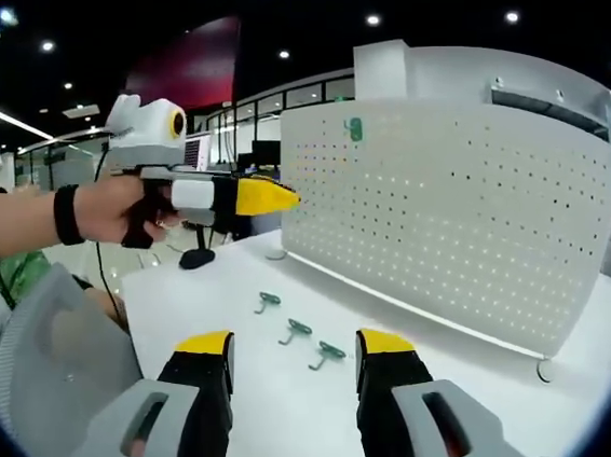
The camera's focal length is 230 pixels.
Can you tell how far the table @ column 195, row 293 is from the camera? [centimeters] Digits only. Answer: 41.4
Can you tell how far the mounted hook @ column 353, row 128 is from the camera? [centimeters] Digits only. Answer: 38.5
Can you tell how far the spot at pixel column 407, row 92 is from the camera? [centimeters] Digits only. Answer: 205.7
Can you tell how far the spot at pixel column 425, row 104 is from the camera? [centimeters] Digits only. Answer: 28.0
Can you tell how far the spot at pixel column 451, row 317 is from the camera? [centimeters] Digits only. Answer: 32.3
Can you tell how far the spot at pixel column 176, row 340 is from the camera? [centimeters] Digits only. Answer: 28.9
